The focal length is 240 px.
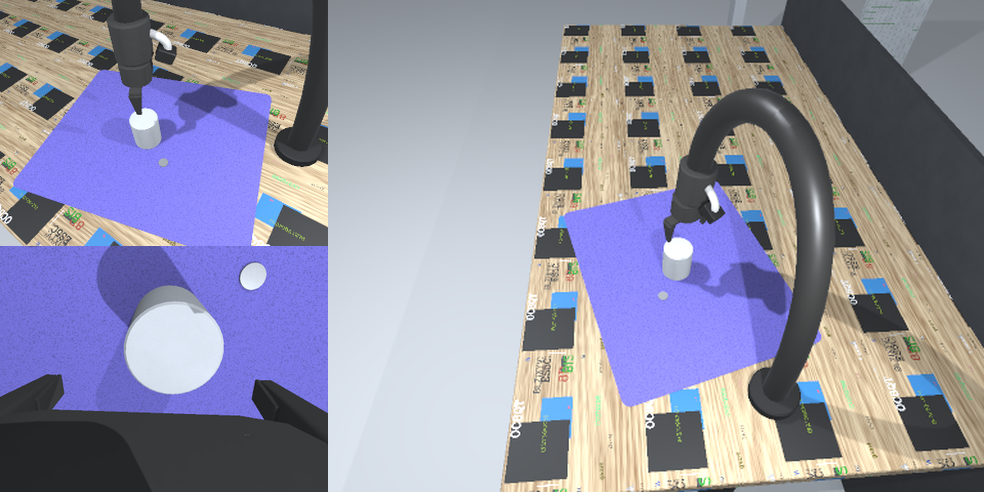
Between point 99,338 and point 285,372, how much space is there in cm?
18.0

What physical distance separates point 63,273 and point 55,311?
3.3 centimetres

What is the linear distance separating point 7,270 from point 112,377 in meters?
0.127

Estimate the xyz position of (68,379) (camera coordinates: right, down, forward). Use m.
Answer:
(-0.095, 0.010, 0.237)

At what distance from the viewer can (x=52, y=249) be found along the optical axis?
18.6 centimetres

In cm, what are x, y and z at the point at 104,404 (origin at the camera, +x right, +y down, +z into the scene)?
(-6.3, 3.6, 25.1)

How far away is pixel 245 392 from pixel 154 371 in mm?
130

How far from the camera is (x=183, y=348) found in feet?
0.485

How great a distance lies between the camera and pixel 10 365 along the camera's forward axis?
0.229 meters

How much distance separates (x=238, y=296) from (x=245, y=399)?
105 millimetres

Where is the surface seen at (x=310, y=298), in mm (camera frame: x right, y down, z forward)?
(123, -60, 208)

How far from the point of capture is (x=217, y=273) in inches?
7.77

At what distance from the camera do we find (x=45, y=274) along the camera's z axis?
7.64 inches

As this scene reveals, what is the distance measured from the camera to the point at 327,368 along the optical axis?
238mm

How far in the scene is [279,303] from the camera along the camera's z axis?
0.210 metres

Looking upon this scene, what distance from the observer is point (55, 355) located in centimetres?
22.6

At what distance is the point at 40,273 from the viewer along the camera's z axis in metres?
0.193
